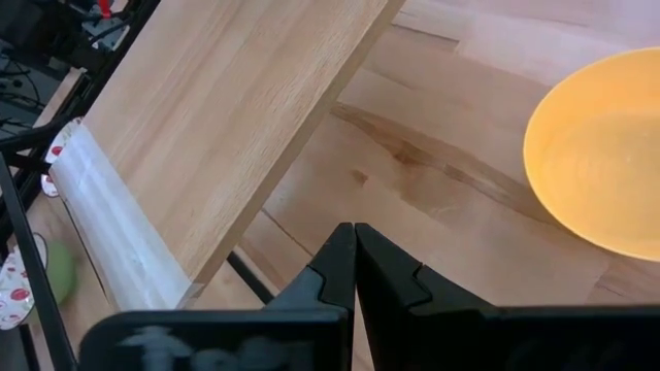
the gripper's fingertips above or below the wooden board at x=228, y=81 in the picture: Below.
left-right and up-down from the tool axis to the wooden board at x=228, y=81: Left by 6.9 centimetres and up by 4.4 centimetres.
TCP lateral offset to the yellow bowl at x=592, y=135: Right by 16.5 centimetres.
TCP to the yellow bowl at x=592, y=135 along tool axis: 12.3 centimetres.
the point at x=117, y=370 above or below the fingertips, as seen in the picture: Below.
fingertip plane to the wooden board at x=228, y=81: 10.8 centimetres.
